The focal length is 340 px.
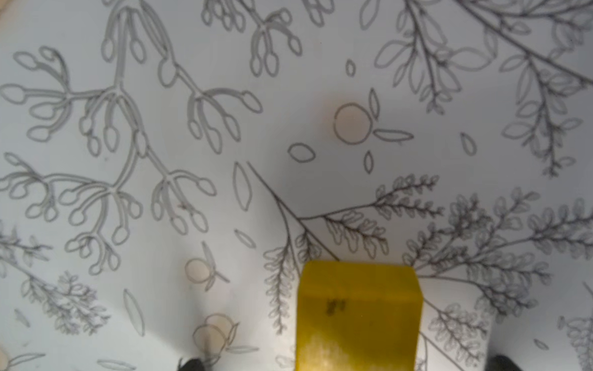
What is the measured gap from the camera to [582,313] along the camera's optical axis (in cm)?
8.1

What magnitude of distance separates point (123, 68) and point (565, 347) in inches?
5.19

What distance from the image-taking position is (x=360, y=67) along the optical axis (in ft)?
0.245

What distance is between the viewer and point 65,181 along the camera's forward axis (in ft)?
0.307

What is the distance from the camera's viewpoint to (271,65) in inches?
3.06

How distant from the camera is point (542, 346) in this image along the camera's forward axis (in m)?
0.086

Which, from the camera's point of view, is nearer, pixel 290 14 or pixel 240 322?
pixel 290 14

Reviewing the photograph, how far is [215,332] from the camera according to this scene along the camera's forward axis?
0.327ft

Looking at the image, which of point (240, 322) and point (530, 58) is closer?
point (530, 58)

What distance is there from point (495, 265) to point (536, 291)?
14 mm

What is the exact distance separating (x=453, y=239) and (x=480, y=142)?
0.024 meters

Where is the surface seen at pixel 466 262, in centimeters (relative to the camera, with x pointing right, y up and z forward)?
(4.4, -1.9, 8.3)

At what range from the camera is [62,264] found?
0.329 feet

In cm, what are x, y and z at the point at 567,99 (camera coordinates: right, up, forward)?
(6.2, 1.8, 6.9)

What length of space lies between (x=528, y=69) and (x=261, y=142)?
0.063 metres

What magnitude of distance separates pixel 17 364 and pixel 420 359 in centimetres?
11.7

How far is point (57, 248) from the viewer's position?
3.90 inches

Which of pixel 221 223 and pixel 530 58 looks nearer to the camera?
pixel 530 58

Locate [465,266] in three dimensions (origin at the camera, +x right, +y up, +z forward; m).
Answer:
(0.044, -0.020, 0.083)

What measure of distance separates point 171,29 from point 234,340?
0.077 meters

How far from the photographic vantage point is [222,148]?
0.278 feet
